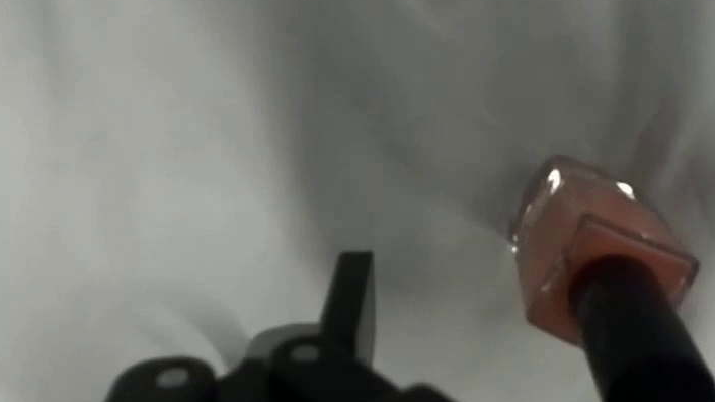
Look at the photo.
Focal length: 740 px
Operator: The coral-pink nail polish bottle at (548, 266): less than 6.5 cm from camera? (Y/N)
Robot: N
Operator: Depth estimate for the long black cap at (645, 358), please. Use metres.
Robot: approx. 0.110 m
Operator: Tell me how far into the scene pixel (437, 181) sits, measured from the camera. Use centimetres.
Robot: approx. 18.4 cm
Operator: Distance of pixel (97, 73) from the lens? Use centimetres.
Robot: approx. 18.5 cm
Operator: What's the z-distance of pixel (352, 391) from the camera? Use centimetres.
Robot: approx. 10.5 cm
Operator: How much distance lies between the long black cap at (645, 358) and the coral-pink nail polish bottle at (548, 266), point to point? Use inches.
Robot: approx. 1.6 in
